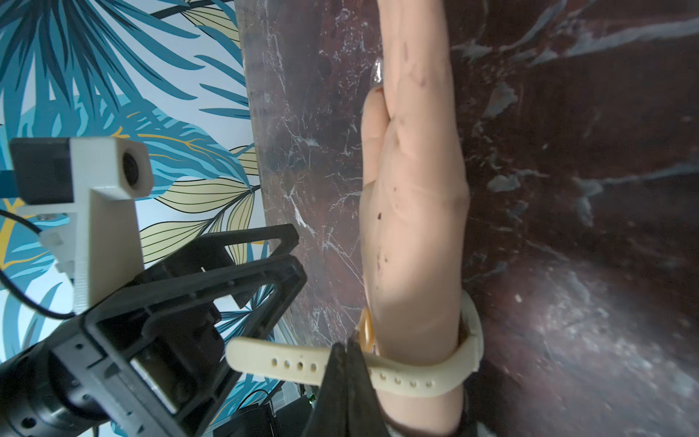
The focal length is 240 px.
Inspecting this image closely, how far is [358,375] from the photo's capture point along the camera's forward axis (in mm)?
75

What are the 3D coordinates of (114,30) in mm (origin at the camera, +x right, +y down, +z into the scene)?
(-406, -304, 432)

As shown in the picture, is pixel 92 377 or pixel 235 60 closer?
pixel 92 377

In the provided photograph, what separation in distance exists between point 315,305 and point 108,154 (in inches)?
11.01

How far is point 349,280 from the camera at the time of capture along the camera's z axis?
0.807 ft

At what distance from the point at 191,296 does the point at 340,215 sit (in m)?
0.150

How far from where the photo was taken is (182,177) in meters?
0.516

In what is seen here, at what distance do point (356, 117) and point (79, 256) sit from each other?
18.0 cm

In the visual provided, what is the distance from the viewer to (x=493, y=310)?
4.70 inches

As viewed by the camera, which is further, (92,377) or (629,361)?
(92,377)

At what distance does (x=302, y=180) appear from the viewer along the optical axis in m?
0.310

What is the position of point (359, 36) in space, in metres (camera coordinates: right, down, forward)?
(0.011, -0.114, 0.169)

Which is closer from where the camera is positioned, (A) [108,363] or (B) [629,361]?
(B) [629,361]

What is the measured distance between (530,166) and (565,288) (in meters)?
0.046

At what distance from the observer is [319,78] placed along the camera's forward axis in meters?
0.227

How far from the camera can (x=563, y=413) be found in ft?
0.330

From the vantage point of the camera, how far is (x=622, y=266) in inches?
3.11
